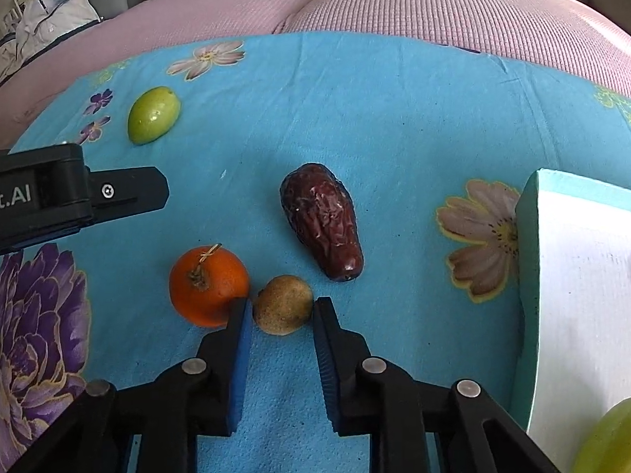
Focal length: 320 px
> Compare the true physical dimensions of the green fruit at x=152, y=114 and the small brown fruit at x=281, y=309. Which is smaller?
the small brown fruit
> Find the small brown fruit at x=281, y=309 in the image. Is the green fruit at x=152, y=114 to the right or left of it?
left
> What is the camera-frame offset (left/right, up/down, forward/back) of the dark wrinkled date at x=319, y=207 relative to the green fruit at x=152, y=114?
right 11.4 cm, down 7.8 cm and back 8.8 cm
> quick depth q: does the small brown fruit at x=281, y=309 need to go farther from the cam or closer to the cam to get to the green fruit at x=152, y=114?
farther
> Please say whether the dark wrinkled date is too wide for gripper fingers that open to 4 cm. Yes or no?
no
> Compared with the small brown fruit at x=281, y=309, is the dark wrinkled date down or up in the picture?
up
